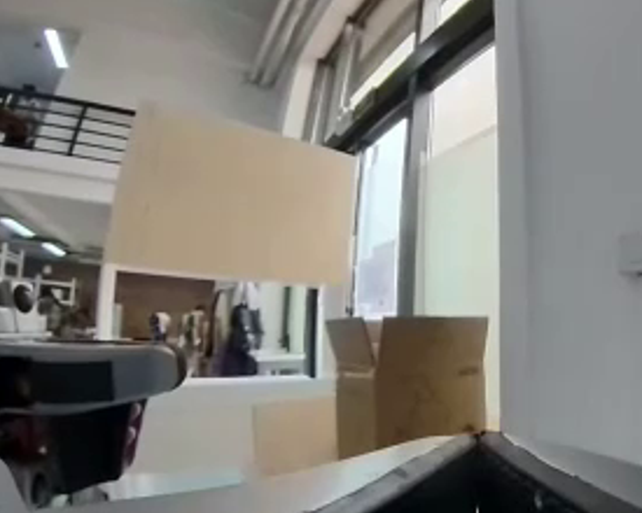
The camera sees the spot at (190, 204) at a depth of 149.1 cm.
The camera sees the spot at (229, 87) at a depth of 525.8 cm.
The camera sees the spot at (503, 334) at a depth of 75.2 cm.
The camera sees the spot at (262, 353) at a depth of 348.5 cm.
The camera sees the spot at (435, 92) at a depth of 188.9 cm.
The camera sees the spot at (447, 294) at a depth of 151.1 cm.
